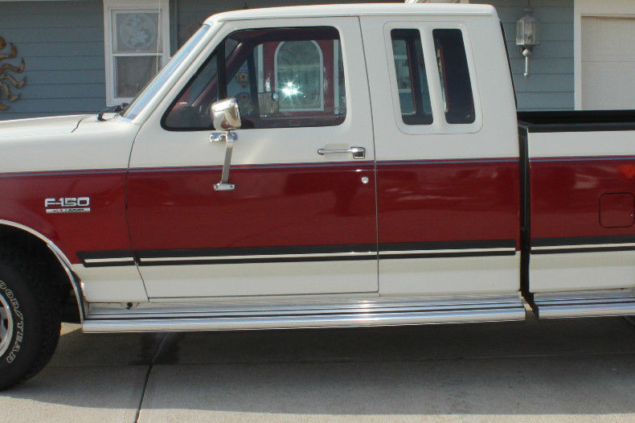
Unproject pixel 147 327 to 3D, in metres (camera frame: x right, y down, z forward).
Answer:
(-0.88, 0.61, 5.12)

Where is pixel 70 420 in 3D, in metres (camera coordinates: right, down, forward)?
(-1.24, 1.05, 4.97)

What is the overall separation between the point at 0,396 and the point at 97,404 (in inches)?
23.3

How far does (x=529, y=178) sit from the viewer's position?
508cm

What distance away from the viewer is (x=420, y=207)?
16.8 ft

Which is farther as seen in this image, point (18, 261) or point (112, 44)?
point (112, 44)

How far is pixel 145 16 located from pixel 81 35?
0.88 metres

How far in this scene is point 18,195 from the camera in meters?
5.22

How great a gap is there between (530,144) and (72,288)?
2662 mm

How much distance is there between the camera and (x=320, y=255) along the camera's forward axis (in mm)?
5176

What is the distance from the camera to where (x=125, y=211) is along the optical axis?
5.18m

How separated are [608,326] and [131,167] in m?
3.44

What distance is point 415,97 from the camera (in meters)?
5.21

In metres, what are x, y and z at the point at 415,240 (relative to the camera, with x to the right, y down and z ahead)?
(0.53, 0.16, 5.16)

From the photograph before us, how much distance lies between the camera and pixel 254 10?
5.21 m

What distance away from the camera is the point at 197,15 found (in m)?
13.2

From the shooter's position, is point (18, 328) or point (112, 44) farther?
point (112, 44)

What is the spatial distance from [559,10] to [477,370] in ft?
22.0

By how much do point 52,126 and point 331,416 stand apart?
227 cm

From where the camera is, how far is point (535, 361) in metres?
5.71

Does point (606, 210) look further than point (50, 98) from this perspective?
No
